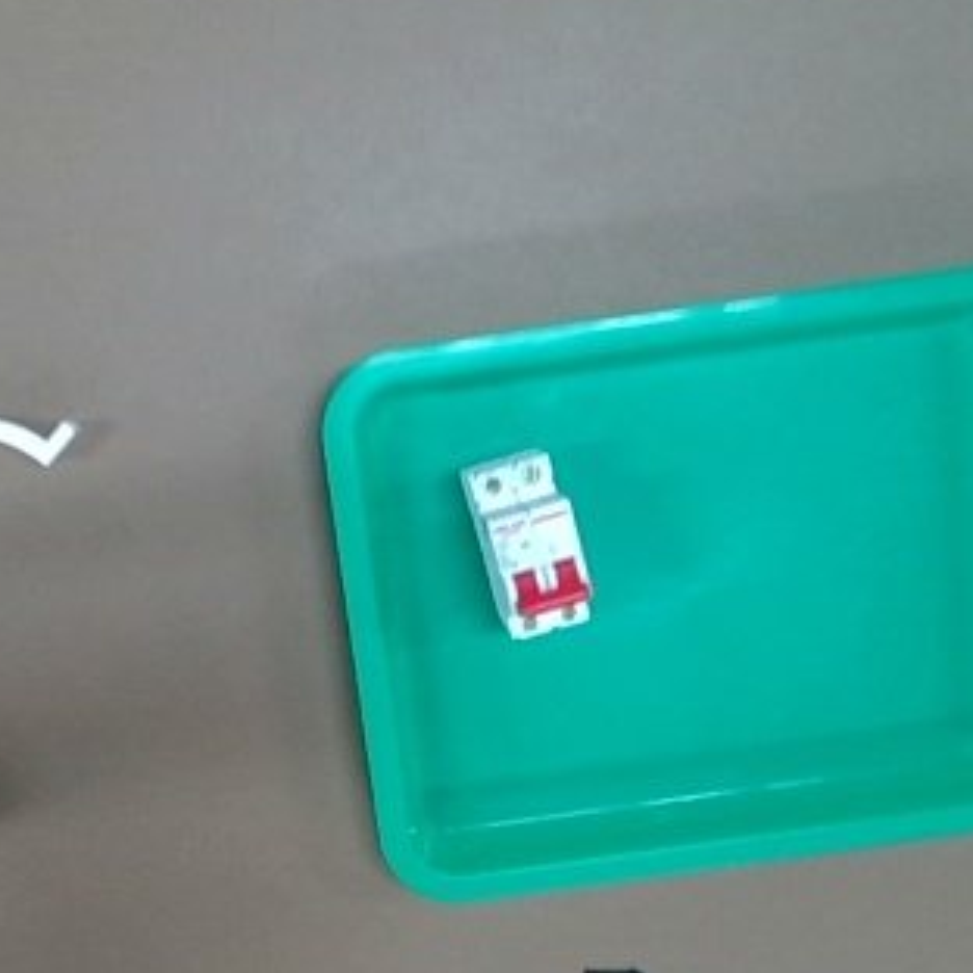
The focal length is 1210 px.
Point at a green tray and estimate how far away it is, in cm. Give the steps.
Position in the image: (815, 481)
Edges: (684, 311), (761, 858)
Size in the image = √((761 - 684)² + (858 - 311)²) = 552 px
Physical size ≈ 26.1 cm
Depth = focal length × physical size / size in the image = 1210 × 26.1 / 552 = 57.2 cm
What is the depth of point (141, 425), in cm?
56.5
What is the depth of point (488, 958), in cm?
61.8
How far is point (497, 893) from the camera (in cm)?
58.6
